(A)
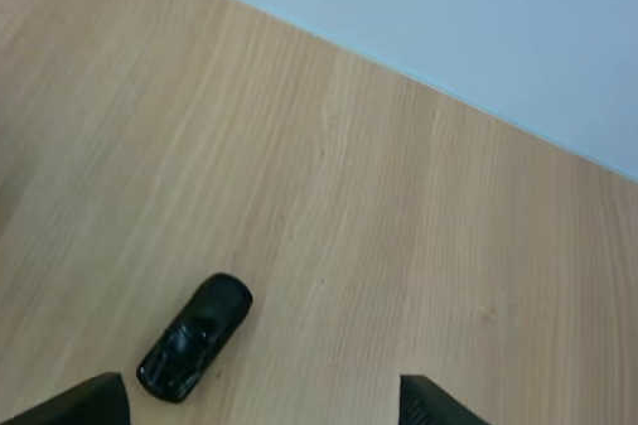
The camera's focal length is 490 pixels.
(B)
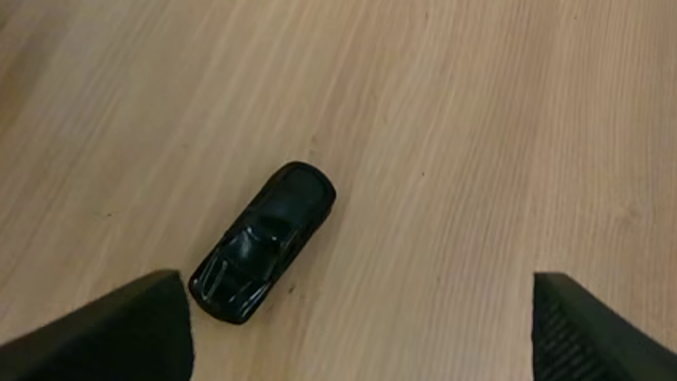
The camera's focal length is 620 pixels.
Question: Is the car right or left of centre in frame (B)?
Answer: left

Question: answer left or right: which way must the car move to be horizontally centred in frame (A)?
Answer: right

